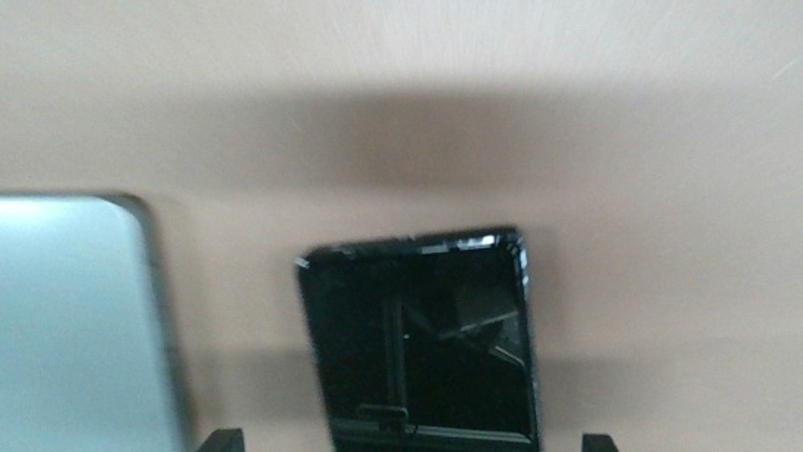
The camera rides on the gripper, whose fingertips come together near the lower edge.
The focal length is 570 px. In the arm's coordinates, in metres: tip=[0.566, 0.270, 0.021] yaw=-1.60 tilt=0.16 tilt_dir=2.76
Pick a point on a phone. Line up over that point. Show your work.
Phone: at (431, 414)
Spot straight below the gripper: (424, 416)
Gap right in the image ~ 0.003 m
Gap up in the image ~ 0.000 m
Image right, in the arm's axes = (cos(yaw), sin(yaw)) = (cos(-1.60), sin(-1.60)) = (-0.029, -1.000)
Image up, in the arm's axes = (-sin(yaw), cos(yaw)) = (1.000, -0.029)
Move = gap right * image right + gap up * image up = 0.003 * (-0.029, -1.000) + 0.000 * (1.000, -0.029) = (0.000, -0.003) m
Target = tip + move = (0.566, 0.270) + (0.000, -0.003) = (0.566, 0.267) m
Distance to move = sqrt(0.000**2 + (-0.003)**2) = 0.003 m
Lined up before the move (within 0.02 m)? 0.003 < 0.02, so yes
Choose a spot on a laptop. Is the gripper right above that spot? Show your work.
Laptop: at (70, 325)
Spot straight below the gripper: (424, 416)
Gap right in the image ~ -0.115 m
Gap up in the image ~ 0.027 m
Image right, in the arm's axes = (cos(yaw), sin(yaw)) = (cos(-1.60), sin(-1.60)) = (-0.029, -1.000)
Image up, in the arm's axes = (-sin(yaw), cos(yaw)) = (1.000, -0.029)
Move = gap right * image right + gap up * image up = -0.115 * (-0.029, -1.000) + 0.027 * (1.000, -0.029) = (0.030, 0.114) m
Target = tip + move = (0.566, 0.270) + (0.030, 0.114) = (0.596, 0.384) m
Distance to move = sqrt(0.030**2 + 0.114**2) = 0.118 m
Lined up (within 0.02 m)? 0.118 >= 0.02, so no
